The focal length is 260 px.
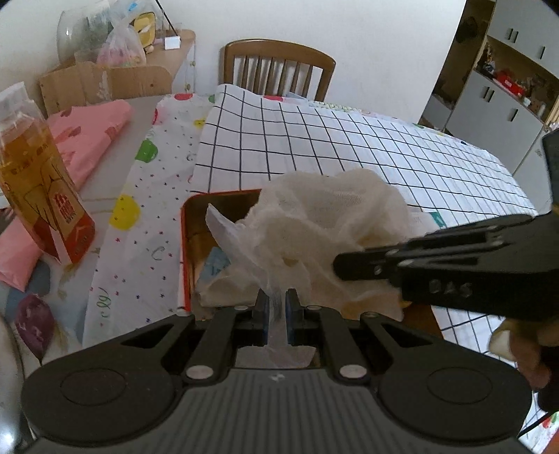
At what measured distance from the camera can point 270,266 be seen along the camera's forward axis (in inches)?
5.73

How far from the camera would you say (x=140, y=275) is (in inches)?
8.93

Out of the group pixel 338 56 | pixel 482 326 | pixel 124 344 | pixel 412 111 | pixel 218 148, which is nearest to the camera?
pixel 124 344

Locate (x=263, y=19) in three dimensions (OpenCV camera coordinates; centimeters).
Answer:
(-5.8, -88.7, 81.5)

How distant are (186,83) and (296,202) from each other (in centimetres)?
80.5

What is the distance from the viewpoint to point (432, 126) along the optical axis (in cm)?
247.3

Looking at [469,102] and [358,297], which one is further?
[469,102]

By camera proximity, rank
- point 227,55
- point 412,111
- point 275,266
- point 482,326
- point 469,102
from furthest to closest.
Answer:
point 469,102, point 412,111, point 227,55, point 482,326, point 275,266

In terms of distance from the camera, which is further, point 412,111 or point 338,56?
point 412,111

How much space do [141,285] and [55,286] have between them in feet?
0.35

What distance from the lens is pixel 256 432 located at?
4.0 centimetres

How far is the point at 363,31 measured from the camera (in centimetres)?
88.7

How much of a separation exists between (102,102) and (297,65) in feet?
2.64

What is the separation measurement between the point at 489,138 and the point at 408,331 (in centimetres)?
270.6

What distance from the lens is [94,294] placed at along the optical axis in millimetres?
200

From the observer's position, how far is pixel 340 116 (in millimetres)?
500

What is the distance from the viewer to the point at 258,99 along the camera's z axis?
1.544ft

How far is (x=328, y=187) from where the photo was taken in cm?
17.6

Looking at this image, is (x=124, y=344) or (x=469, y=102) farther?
(x=469, y=102)

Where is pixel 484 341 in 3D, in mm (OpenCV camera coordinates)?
(259, 136, 229)

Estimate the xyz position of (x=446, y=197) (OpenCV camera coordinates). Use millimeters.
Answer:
(304, -64, 397)

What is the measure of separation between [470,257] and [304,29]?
3.901 feet

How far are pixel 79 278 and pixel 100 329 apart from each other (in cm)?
6.5
